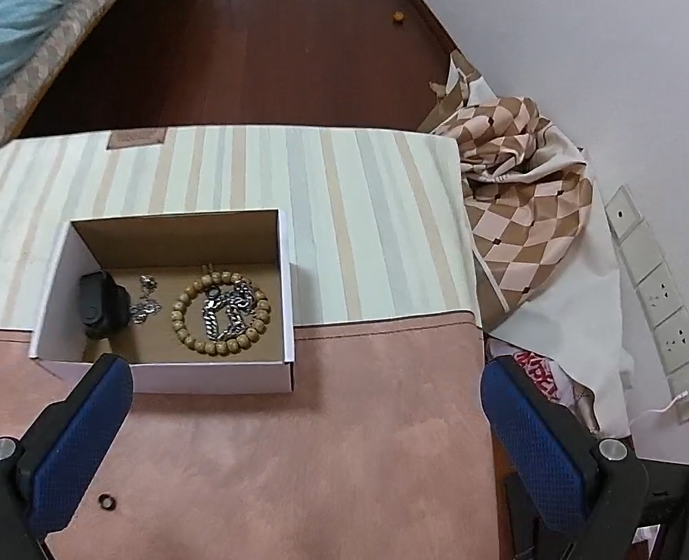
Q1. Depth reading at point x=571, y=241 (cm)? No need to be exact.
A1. about 66 centimeters

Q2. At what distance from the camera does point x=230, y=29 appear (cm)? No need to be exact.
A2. about 140 centimeters

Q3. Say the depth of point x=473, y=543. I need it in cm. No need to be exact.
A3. about 26 centimeters

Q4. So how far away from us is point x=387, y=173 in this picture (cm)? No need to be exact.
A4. about 43 centimeters

